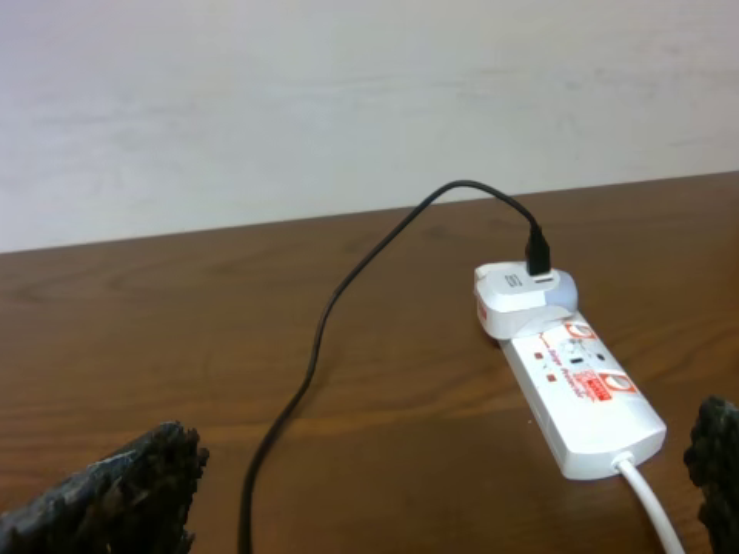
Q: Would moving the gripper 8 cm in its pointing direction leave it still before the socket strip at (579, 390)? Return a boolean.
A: true
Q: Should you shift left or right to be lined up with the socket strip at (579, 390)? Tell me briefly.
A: Right.
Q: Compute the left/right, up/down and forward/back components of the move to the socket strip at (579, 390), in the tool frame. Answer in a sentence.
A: It's 9.2 cm to the right, 11.8 cm down and 17.5 cm forward in the gripper's frame.
